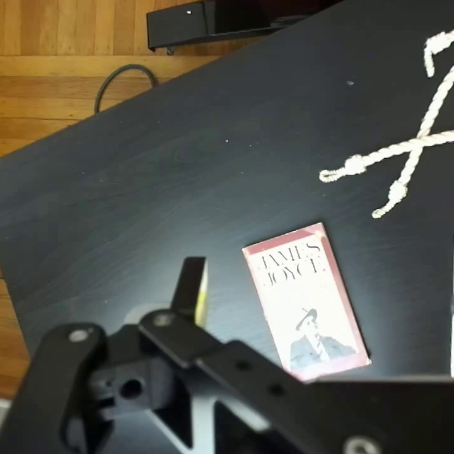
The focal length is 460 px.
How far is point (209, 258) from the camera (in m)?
0.61
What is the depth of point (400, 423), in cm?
8.5
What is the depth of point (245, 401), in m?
0.08
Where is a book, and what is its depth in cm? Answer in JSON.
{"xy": [291, 260], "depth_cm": 58.6}
